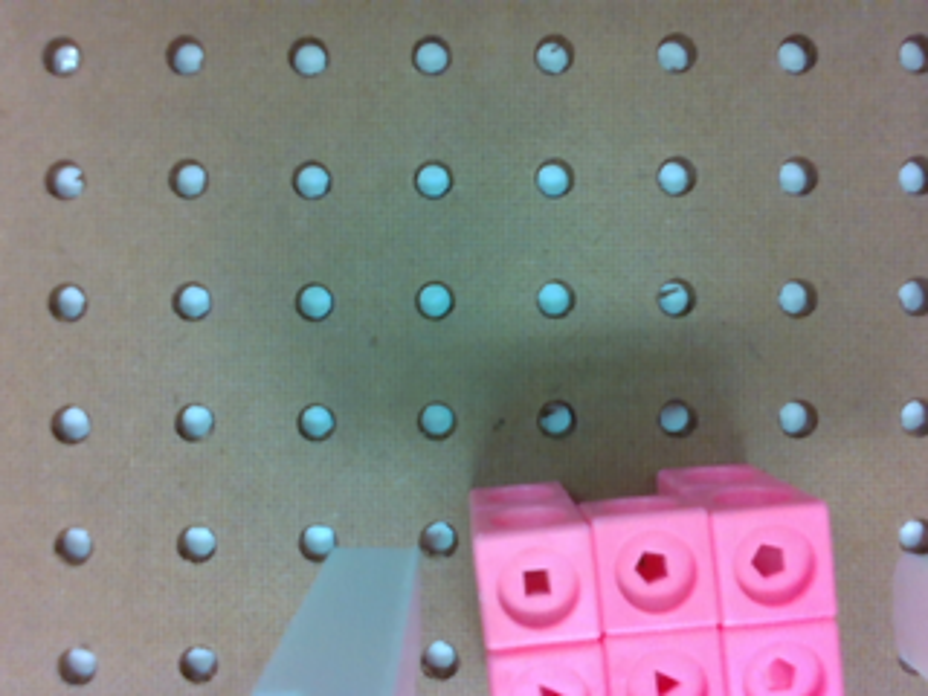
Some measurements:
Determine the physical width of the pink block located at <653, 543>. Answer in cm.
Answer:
1.9 cm.
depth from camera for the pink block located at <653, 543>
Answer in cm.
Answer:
14.9 cm.
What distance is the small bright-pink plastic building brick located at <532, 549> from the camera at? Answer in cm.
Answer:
14.8 cm.
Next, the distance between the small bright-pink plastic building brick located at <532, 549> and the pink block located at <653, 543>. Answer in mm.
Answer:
20 mm.
